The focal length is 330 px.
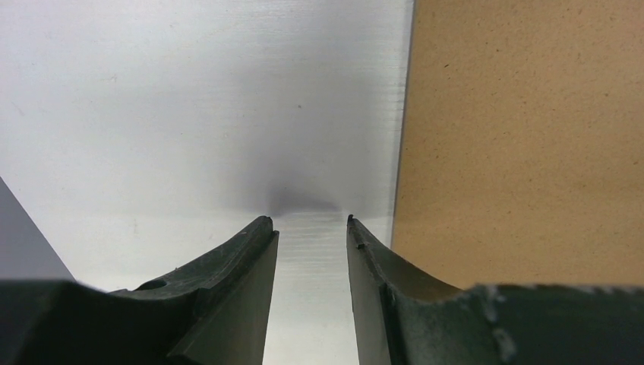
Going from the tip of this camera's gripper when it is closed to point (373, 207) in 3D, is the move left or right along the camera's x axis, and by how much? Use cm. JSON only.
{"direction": "right", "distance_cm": 3.0}

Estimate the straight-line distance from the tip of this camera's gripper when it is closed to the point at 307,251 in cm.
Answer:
2.7

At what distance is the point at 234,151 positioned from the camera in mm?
138

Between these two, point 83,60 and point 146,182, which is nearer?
point 83,60

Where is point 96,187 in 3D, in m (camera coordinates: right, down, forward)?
(-0.105, 0.000, 0.153)

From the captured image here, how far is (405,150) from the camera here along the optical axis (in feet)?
0.440

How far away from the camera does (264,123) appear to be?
0.428ft

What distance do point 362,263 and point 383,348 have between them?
3.4cm

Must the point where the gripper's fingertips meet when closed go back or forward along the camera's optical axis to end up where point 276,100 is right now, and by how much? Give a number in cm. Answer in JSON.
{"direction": "back", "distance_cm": 2.5}

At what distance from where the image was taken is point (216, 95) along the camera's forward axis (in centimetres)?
12.4

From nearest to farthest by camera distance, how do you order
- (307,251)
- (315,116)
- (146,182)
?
(315,116) < (146,182) < (307,251)

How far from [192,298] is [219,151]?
0.088 metres

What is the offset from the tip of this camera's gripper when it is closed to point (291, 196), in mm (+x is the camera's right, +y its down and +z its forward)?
(-8, -12, 1)

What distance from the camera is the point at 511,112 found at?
12.3 centimetres

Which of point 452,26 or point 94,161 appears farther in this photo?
point 94,161

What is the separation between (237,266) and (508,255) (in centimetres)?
14.2

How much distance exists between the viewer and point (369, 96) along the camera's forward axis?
0.122m

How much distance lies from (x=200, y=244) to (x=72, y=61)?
0.097 meters

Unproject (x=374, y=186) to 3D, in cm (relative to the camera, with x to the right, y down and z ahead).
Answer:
(2.4, 0.0, 14.5)

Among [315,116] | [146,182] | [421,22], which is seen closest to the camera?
[421,22]

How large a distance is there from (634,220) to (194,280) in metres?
0.189

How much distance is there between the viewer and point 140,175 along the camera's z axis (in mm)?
148

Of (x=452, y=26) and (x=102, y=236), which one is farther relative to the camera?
(x=102, y=236)

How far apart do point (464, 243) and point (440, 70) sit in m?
0.089

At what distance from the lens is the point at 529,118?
0.124 metres

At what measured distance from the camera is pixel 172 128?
0.438ft

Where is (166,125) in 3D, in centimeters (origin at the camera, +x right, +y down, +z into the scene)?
(-6.2, -2.5, 13.3)
